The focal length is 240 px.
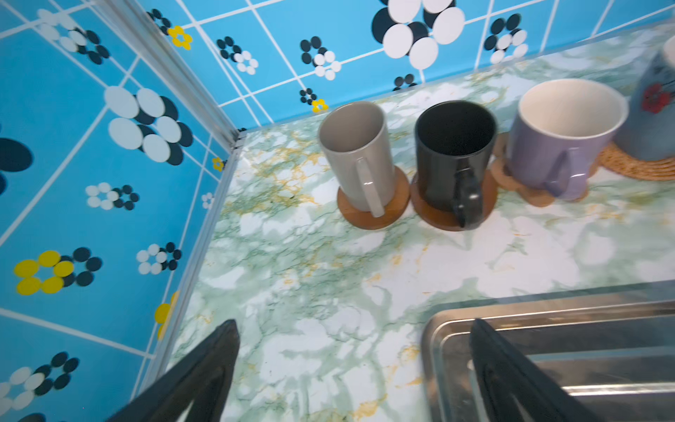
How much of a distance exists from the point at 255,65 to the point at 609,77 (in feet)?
2.005

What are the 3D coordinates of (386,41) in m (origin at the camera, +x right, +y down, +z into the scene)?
(0.065, -0.275, 0.451)

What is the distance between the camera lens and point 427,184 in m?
0.284

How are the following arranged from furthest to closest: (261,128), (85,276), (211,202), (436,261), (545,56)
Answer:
1. (261,128)
2. (211,202)
3. (545,56)
4. (85,276)
5. (436,261)

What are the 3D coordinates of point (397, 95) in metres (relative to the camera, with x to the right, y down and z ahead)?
(0.091, -0.188, 0.476)

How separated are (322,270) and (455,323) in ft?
0.544

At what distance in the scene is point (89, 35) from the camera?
0.349 metres

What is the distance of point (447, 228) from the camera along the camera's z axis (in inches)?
11.72

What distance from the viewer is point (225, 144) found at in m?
0.587

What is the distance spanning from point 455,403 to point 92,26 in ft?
2.138

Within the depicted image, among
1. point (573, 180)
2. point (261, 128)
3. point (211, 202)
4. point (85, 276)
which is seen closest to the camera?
point (573, 180)

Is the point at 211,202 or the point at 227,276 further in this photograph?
the point at 211,202

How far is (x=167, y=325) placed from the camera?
391 millimetres

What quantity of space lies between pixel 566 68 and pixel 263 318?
0.596 metres

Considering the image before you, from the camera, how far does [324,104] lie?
54.5cm

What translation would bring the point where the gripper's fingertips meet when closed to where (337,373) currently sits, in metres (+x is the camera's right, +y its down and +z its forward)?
(-0.015, 0.125, 0.156)

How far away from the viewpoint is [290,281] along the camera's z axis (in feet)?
1.058

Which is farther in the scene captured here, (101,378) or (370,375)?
(101,378)

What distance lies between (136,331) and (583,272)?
0.577 m

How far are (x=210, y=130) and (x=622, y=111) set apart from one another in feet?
2.232

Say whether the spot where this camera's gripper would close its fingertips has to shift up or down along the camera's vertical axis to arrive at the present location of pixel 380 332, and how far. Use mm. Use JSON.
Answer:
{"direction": "down", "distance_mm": 90}

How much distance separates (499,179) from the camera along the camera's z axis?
0.315 m

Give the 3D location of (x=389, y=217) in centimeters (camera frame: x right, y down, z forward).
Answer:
(5.1, 2.8, 32.3)

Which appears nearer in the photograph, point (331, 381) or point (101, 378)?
point (331, 381)

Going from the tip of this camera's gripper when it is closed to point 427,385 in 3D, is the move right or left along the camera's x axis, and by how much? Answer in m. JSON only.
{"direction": "right", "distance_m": 0.071}

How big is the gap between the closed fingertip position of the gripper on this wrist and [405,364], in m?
0.189

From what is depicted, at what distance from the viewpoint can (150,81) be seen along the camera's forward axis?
432 mm
